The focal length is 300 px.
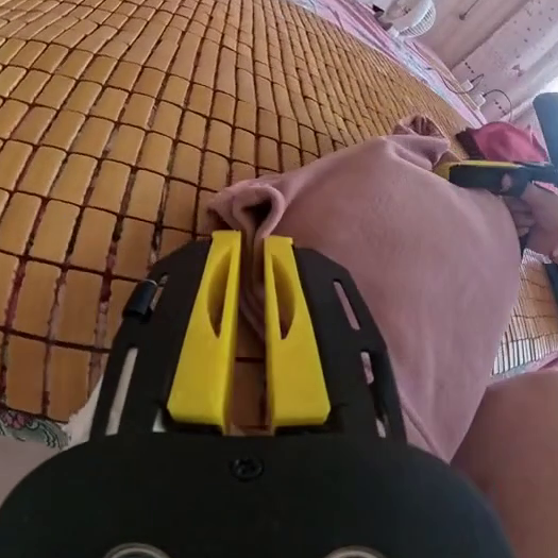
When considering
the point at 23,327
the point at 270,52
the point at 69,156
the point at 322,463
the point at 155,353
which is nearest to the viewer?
the point at 322,463

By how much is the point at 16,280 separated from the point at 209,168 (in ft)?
0.52

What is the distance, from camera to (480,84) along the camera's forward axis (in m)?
1.56

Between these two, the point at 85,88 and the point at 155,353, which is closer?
the point at 155,353

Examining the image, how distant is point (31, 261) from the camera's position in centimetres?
13.0

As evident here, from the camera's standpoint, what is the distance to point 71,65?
176mm

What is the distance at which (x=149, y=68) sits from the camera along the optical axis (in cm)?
21.7

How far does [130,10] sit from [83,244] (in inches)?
13.32

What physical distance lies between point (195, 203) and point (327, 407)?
6.69 inches

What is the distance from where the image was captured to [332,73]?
1.430ft

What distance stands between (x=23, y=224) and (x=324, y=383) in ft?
0.58

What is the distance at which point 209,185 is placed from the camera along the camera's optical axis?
0.693 feet

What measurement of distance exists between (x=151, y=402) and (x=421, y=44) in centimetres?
220.4

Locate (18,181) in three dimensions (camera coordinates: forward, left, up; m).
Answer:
(0.136, 0.164, 0.055)

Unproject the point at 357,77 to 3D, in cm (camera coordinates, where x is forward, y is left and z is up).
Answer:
(48.6, -16.2, 38.7)

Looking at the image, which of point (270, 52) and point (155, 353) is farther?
point (270, 52)

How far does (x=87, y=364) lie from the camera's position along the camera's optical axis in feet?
0.43

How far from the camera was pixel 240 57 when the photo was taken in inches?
12.20

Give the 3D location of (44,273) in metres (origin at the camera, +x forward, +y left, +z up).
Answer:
(0.132, 0.127, -0.002)

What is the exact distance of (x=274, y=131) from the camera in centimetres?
27.7

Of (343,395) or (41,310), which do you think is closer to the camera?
(343,395)

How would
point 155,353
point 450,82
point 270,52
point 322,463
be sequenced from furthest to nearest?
point 450,82 → point 270,52 → point 155,353 → point 322,463

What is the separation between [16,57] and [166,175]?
194 mm
